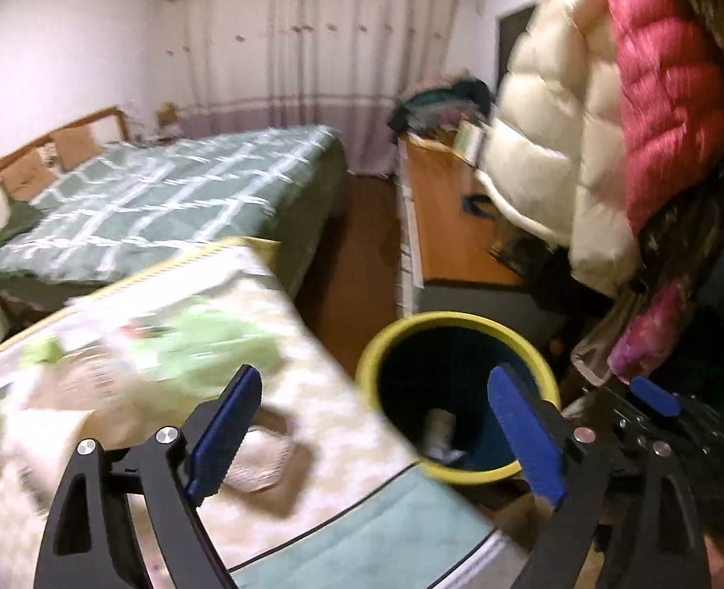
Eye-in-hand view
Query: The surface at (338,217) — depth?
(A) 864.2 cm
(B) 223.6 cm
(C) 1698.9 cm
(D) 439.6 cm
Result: B
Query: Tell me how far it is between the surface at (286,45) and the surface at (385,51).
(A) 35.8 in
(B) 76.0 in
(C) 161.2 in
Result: A
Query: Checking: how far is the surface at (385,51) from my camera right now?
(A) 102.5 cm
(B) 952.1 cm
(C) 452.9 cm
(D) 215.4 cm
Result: D
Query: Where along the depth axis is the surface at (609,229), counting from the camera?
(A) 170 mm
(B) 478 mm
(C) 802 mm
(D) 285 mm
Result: D
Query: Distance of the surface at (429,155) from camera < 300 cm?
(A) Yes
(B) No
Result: A
